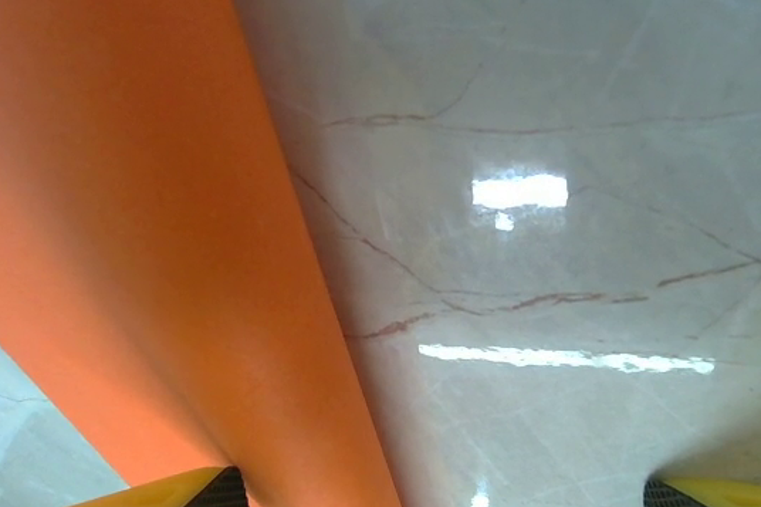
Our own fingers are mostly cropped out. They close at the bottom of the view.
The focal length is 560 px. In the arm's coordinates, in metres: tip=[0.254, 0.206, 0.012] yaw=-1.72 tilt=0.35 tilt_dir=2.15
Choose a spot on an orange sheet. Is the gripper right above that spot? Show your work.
Orange sheet: at (163, 308)
Going straight down, the gripper lands at: (461, 459)
Error right in the image: about -0.040 m
Error up in the image: about 0.035 m
Image right, in the arm's axes = (cos(yaw), sin(yaw)) = (cos(-1.72), sin(-1.72)) = (-0.149, -0.989)
Image up, in the arm's axes = (-sin(yaw), cos(yaw)) = (0.989, -0.149)
Move = error right * image right + error up * image up = -0.040 * (-0.149, -0.989) + 0.035 * (0.989, -0.149) = (0.041, 0.034) m
Target = tip + move = (0.254, 0.206) + (0.041, 0.034) = (0.295, 0.240) m
Distance to move = sqrt(0.041^2 + 0.034^2) = 0.053 m
Lined up (within 0.02 m)? 0.053 >= 0.02, so no
